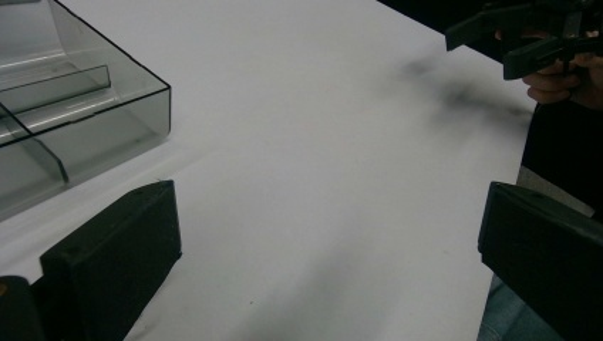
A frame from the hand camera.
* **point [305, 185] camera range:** 211 millimeters
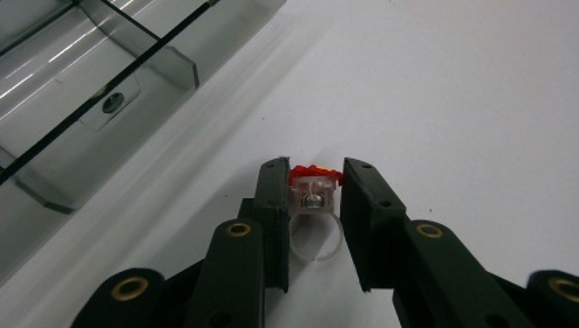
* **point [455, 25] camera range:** 167 millimeters
